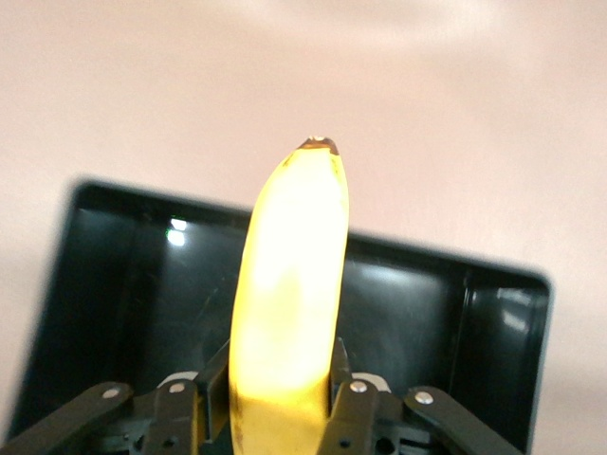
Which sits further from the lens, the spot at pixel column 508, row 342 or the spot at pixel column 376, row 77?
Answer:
Of the two, the spot at pixel column 376, row 77 and the spot at pixel column 508, row 342, the farther is the spot at pixel column 376, row 77.
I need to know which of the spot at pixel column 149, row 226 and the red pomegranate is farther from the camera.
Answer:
I don't see a red pomegranate.
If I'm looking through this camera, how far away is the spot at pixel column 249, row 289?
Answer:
The spot at pixel column 249, row 289 sits 12.3 centimeters from the camera.
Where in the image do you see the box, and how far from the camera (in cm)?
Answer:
column 113, row 283, 30.6 centimeters
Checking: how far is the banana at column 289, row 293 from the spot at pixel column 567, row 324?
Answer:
The segment joining the banana at column 289, row 293 and the spot at pixel column 567, row 324 has a length of 33.3 centimeters.
